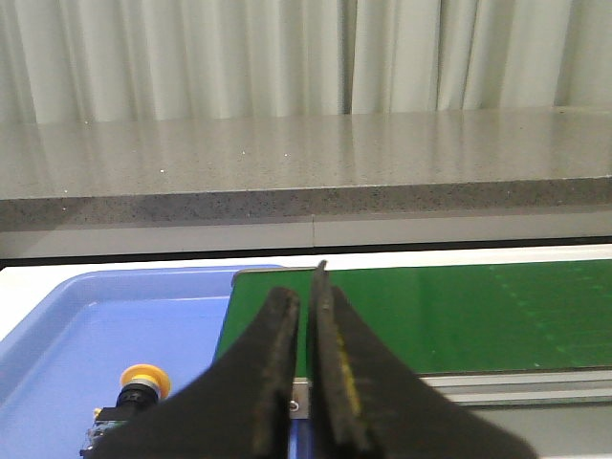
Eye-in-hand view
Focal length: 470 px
Can you tell if the blue tray seen at (87, 326) is closer to the camera than the green belt seen at (459, 310)?
No
Camera-to-point (311, 326) range? Tell me briefly.
From the lens, point (311, 326) is about 4 inches away.
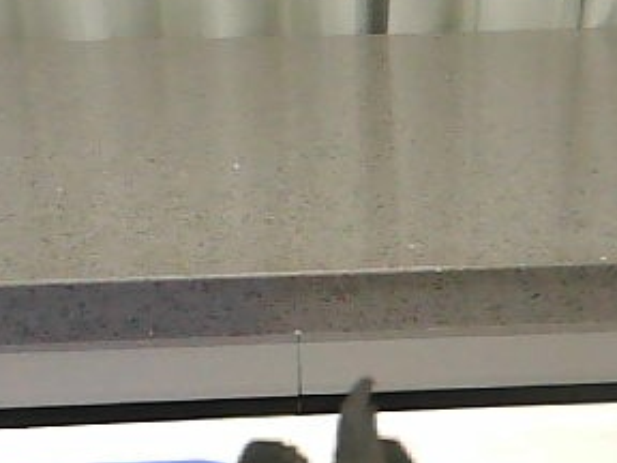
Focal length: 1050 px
Camera-to-point (294, 264) range? Tell me briefly.
From the lens, point (294, 264) is about 24 inches away.
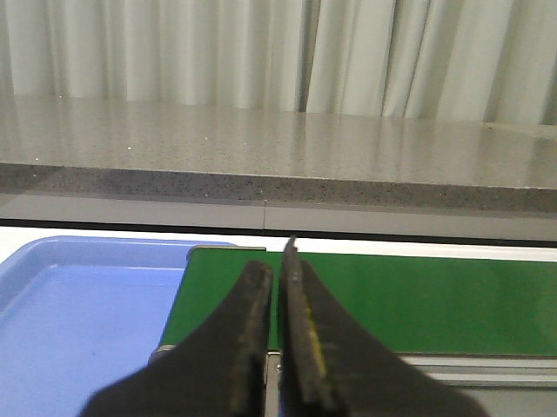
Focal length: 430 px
Camera-to-point (433, 349) range? Tell me briefly.
From the lens, point (433, 349) is about 12 inches away.
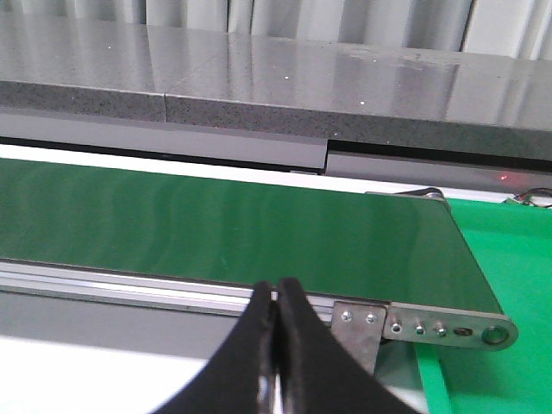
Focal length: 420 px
Camera-to-point (425, 32) range? Tell me briefly.
From the lens, point (425, 32) is about 43 inches away.
